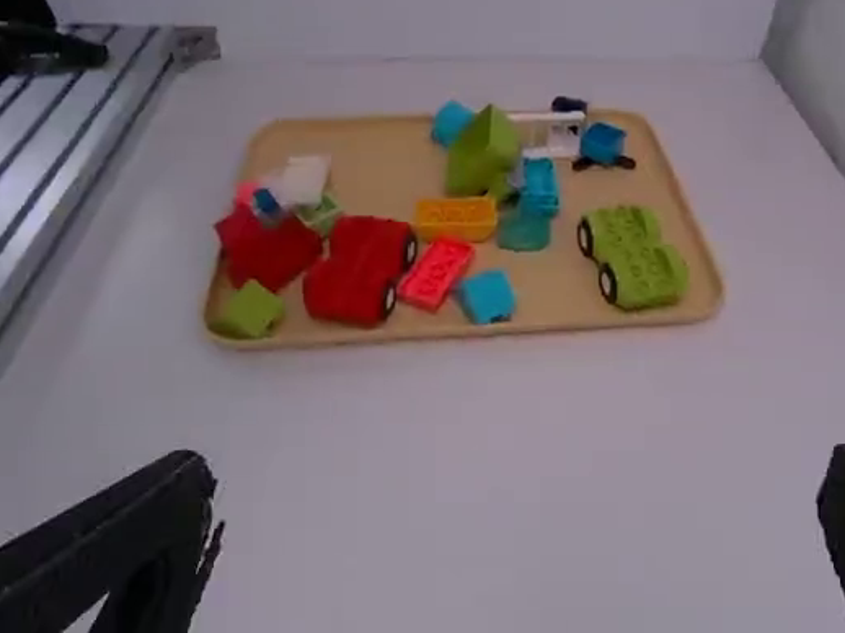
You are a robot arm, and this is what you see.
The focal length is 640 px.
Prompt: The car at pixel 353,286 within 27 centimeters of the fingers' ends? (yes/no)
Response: no

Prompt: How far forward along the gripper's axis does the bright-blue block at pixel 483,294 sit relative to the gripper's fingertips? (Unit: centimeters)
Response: 31.9 centimeters in the pointing direction.

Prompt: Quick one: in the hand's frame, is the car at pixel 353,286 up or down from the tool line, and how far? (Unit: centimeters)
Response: The up/down offset of the car at pixel 353,286 from the tool axis, in the end effector's frame, is 14.4 centimeters down.

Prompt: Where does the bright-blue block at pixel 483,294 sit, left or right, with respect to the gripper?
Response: The bright-blue block at pixel 483,294? left.

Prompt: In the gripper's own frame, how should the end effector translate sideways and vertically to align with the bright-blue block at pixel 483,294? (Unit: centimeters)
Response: Shift 2.5 centimeters to the left and 15.1 centimeters down.

